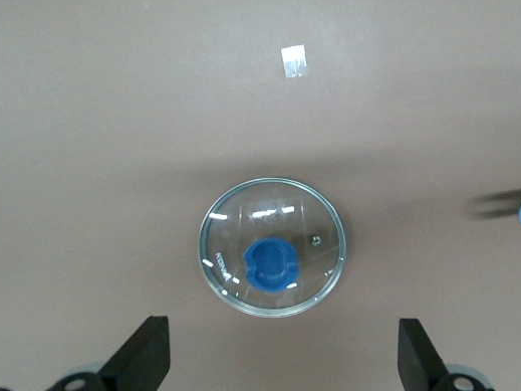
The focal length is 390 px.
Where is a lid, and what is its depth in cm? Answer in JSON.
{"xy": [307, 224], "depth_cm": 44.8}
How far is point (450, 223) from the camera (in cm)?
45.8
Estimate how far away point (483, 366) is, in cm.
49.9
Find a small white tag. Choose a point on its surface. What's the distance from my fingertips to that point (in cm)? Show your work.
Where the fingertips would meet: at (285, 325), depth ≈ 16.4 cm
Small white tag: at (296, 60), depth ≈ 41.4 cm
Forward = object depth - fingertip depth = 41.4 - 16.4 = 25.0 cm
Right of the fingertips ≈ -0.4 cm
Down from the fingertips ≈ -18.7 cm
Straight-line distance = sqrt(forward^2 + right^2 + down^2) = sqrt(25.0^2 + (-0.4)^2 + (-18.7)^2) = 31.2 cm
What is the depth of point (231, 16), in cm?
40.3
